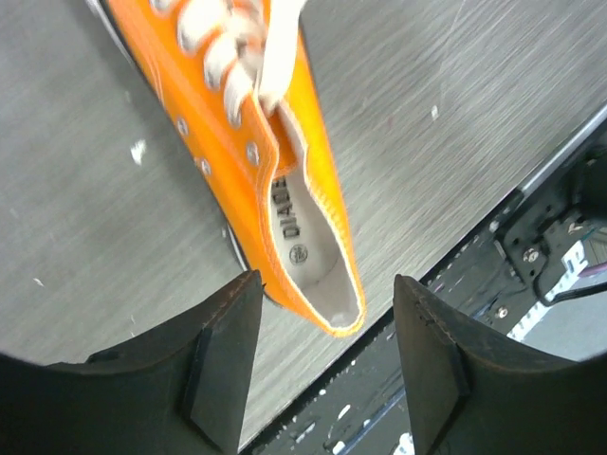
The off-center distance of the shoe at (216, 54) from the gripper centerline is 4.1 cm to the left.
The approach-axis offset between the TCP and the shoe at (216, 54) is 7.0 cm.
